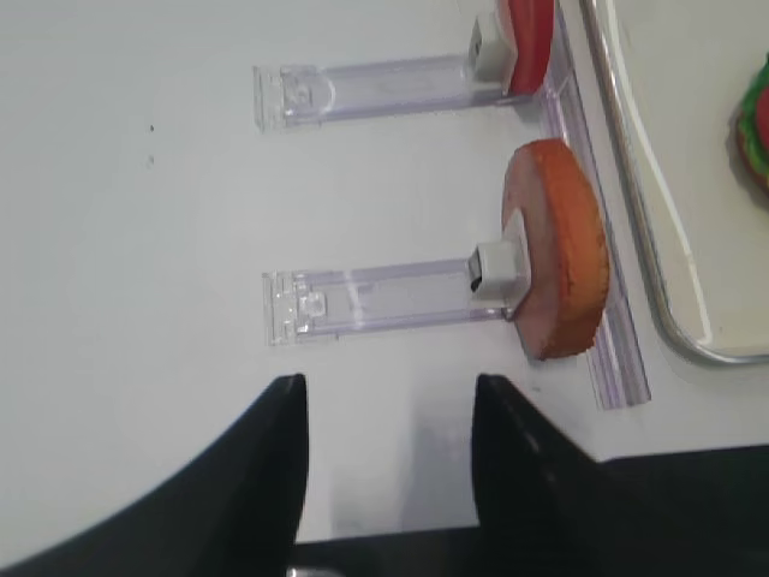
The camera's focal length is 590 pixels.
Could you tell me how far to the left or right the red tomato slice near (530, 35) is from the fingers? 7.1 cm to the right.
The red tomato slice near (530, 35) — how far ahead of the fingertips along the approach axis? 20.5 cm.
Up or down, and how much, to bring the fingers in line with the red tomato slice near (530, 35) in the wrist camera picture? 6.8 cm up.
